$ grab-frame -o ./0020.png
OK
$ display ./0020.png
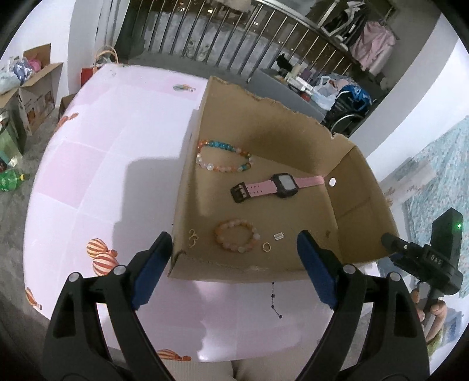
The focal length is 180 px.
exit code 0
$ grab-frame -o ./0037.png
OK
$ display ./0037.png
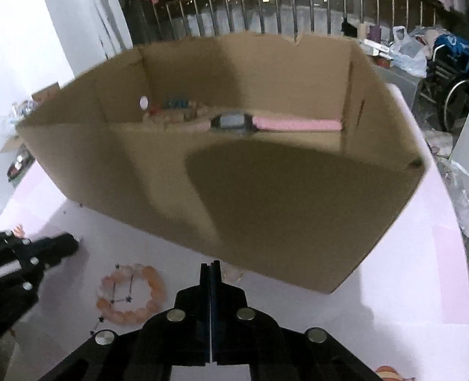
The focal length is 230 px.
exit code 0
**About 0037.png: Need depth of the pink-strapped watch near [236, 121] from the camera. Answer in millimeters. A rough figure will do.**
255 mm

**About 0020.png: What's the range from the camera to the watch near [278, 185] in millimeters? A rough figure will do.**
293 mm

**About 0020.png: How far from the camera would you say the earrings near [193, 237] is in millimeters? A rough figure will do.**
198 mm

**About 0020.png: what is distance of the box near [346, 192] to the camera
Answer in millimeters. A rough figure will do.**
310 mm

